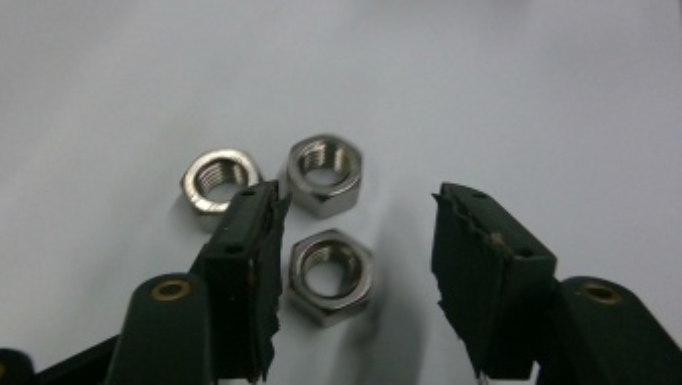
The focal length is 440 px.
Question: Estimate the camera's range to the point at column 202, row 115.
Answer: 14.6 centimetres

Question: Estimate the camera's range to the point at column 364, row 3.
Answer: 18.2 centimetres

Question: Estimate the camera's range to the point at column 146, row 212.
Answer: 12.7 centimetres

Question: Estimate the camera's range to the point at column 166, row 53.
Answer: 15.9 centimetres

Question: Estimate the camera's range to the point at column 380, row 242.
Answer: 12.9 centimetres

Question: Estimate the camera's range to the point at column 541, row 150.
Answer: 15.2 centimetres

